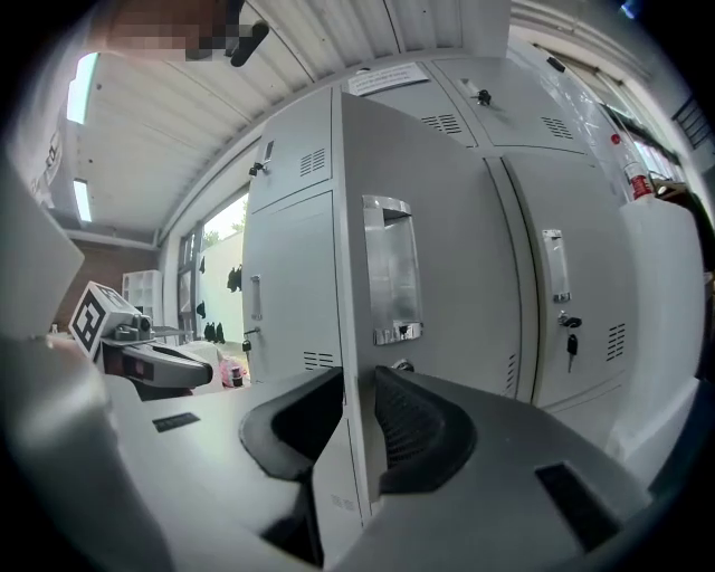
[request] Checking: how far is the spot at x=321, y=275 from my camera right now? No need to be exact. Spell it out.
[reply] Thirty-one centimetres.
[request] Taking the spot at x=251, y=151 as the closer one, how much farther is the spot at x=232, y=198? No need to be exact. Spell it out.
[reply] Fifty-four centimetres.
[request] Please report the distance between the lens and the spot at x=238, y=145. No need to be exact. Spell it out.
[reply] One hundred sixteen centimetres.
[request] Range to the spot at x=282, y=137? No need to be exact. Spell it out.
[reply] Thirty-nine centimetres.
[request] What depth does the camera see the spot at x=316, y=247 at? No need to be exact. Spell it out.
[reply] Thirty-two centimetres.
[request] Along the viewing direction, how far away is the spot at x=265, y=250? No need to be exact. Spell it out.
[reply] Thirty-seven centimetres.
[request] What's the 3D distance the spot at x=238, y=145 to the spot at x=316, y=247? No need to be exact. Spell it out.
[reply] One hundred eighty-nine centimetres.
